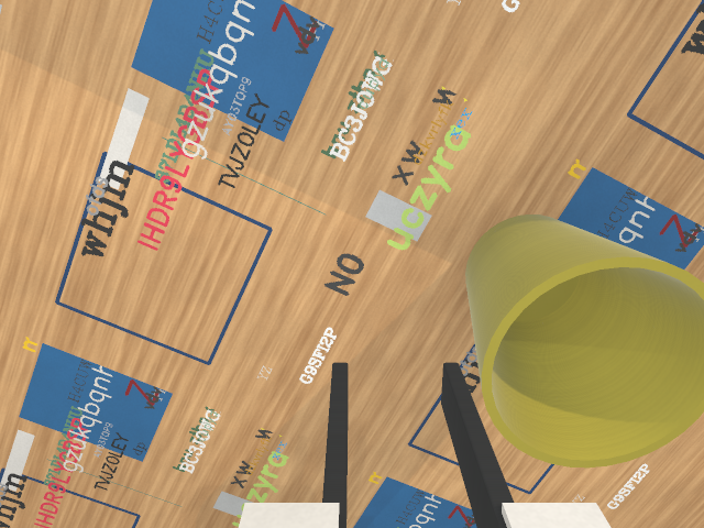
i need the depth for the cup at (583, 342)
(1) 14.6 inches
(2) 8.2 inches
2
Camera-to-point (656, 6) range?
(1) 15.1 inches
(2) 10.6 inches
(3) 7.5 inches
3
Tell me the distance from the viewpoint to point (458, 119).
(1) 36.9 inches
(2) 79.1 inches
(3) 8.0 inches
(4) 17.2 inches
3
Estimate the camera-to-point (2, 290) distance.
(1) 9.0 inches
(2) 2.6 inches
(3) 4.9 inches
1
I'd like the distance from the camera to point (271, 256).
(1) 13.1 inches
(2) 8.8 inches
2
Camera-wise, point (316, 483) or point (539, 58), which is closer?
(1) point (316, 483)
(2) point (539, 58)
2
